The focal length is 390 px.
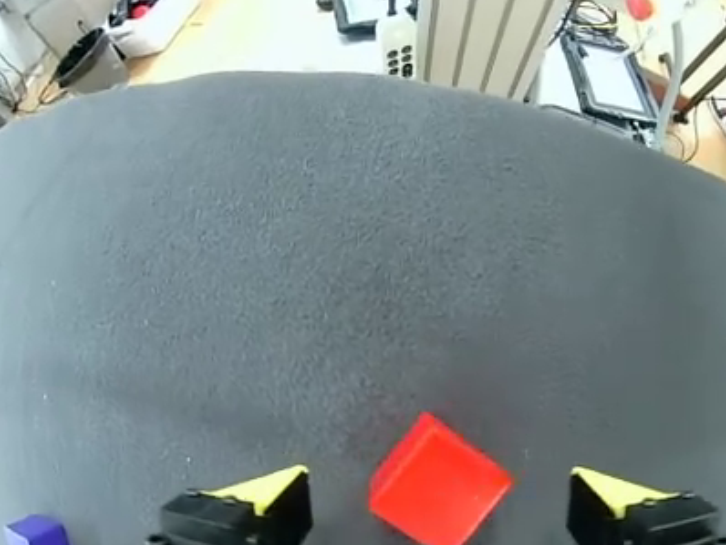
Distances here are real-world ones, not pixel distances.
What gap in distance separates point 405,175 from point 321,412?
0.093 meters

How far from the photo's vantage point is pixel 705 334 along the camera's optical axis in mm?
117

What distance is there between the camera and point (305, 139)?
0.508 ft

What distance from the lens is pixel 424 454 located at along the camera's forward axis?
9.9 centimetres

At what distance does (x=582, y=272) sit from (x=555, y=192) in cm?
3.5

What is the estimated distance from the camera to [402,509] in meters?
0.095

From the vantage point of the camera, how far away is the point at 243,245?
0.145m

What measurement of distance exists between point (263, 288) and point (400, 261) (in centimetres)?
5.1

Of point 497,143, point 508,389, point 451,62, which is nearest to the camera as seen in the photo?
point 508,389

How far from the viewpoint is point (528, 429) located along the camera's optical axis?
11.8 cm

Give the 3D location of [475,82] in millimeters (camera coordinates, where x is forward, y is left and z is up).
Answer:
(463, -138, 264)

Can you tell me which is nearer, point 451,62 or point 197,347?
point 197,347

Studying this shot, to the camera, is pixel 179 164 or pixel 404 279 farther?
pixel 179 164

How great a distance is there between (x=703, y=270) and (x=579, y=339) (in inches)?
3.10

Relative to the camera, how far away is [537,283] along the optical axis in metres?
0.130

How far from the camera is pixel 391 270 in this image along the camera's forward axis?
0.448ft

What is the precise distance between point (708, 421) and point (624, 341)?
62 mm

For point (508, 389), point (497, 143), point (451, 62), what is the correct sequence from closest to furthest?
point (508, 389)
point (497, 143)
point (451, 62)

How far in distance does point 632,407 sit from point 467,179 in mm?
111

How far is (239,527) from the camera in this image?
0.068 meters

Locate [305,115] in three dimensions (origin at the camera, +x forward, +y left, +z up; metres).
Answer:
(0.158, 0.027, 0.069)

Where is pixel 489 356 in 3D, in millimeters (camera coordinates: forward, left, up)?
(126, -44, -29)
